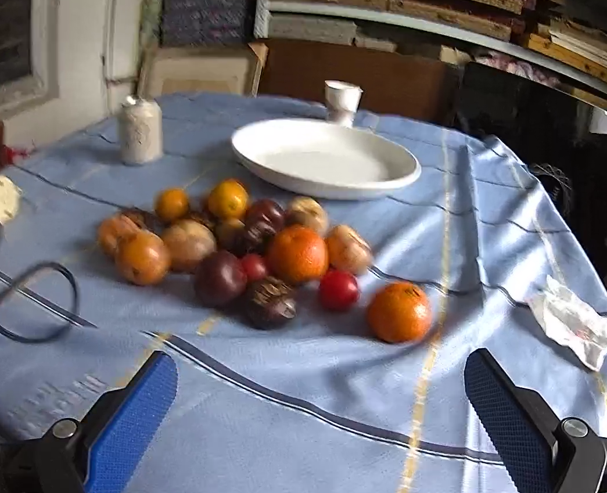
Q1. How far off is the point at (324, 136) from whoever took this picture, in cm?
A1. 57.1

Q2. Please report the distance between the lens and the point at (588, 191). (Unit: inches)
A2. 46.3

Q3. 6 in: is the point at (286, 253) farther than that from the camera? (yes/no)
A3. yes

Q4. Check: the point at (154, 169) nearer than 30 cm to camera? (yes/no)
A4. no

